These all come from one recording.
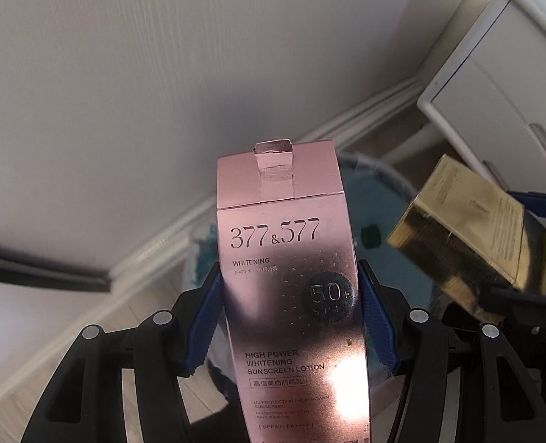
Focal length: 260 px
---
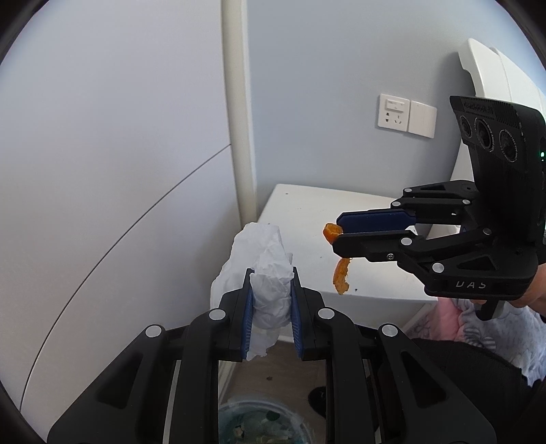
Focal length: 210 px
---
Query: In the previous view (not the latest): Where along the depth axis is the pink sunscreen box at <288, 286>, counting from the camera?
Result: Roughly 4.4 inches.
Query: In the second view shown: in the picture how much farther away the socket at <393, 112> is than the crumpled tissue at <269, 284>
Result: Roughly 10.9 inches.
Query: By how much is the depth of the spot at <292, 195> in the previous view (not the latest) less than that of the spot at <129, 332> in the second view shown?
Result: 4.1 inches.
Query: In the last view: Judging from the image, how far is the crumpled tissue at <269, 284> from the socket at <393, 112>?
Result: Roughly 19.3 inches.
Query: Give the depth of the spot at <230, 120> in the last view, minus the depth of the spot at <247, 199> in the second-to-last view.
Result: 13.1 inches.
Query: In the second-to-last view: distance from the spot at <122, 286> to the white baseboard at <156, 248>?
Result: Roughly 4.4 inches.
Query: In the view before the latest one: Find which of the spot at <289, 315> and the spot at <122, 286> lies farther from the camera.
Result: The spot at <122, 286>.
